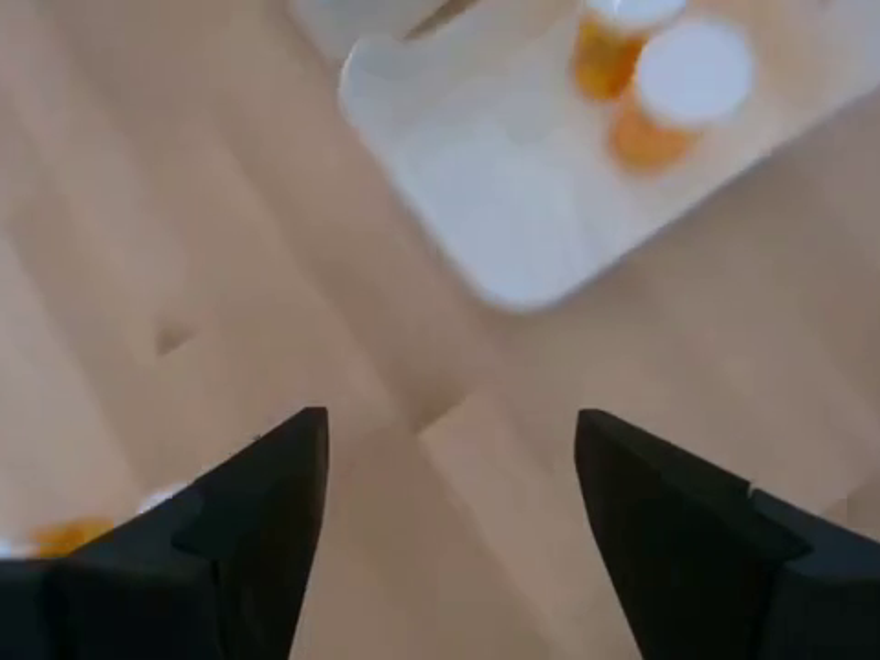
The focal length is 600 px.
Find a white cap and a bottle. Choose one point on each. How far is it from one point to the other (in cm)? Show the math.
White cap: pixel (693, 72), depth ~ 23.9 cm
Bottle: pixel (600, 61), depth ~ 28.4 cm
Gap across the image ~ 3.4 cm
Depth gap = 28.4 - 23.9 = 4.5 cm
Straight-line distance = sqrt(gap across the image**2 + depth gap**2) = sqrt(3.4**2 + 4.5**2) = 5.6 cm
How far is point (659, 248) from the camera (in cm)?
29.9
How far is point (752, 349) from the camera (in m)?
0.287
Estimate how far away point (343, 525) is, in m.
0.304
